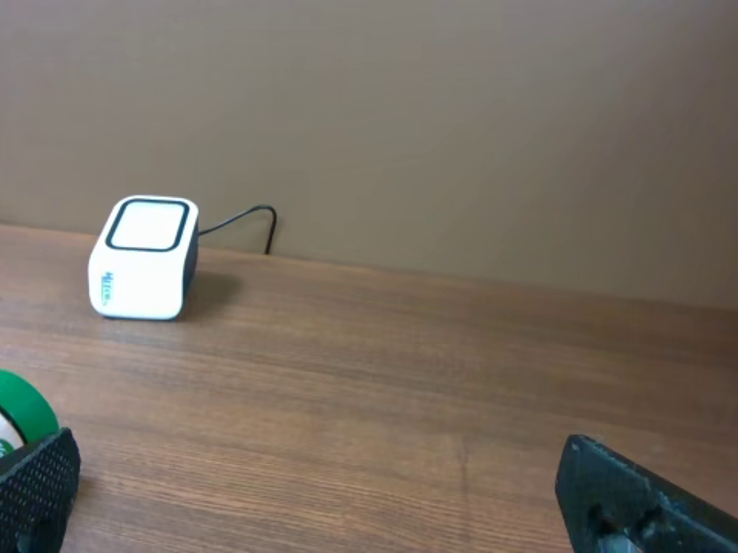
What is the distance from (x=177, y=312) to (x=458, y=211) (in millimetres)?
341

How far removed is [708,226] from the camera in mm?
606

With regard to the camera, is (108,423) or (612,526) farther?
(108,423)

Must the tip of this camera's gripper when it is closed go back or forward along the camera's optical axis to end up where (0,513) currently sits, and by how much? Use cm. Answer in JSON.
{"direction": "back", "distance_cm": 2.7}

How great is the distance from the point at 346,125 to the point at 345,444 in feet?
1.18

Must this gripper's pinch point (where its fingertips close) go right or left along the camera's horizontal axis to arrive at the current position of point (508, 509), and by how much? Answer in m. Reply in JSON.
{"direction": "right", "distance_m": 0.097}

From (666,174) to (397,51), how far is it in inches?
12.79

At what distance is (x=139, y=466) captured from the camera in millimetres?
311

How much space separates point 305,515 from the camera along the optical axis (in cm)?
29.8

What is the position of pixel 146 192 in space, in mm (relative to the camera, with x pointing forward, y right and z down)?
(607, -282, -106)

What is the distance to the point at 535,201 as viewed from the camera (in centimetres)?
59.8

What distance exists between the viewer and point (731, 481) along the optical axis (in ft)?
1.25

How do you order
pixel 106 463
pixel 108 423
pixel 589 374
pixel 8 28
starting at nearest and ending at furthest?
pixel 106 463, pixel 108 423, pixel 589 374, pixel 8 28

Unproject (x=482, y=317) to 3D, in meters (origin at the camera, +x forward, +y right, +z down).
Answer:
(0.557, 0.121, 0.044)

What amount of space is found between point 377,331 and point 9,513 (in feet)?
1.43

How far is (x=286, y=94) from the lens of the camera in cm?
55.1

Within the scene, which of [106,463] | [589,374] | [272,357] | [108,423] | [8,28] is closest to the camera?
[106,463]

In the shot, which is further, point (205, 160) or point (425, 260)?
point (425, 260)

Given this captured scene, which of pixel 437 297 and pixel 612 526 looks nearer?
pixel 612 526

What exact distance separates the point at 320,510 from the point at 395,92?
1.397 ft

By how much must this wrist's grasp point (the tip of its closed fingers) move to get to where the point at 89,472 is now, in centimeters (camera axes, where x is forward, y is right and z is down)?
(20.6, -16.8, 9.1)

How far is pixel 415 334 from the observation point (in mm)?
505

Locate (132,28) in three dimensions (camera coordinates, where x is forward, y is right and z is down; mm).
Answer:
(523, -261, -275)

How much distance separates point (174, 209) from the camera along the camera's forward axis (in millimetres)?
503

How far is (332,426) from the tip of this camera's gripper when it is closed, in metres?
0.29

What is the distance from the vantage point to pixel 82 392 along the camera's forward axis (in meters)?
0.36

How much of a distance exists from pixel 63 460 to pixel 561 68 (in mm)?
572
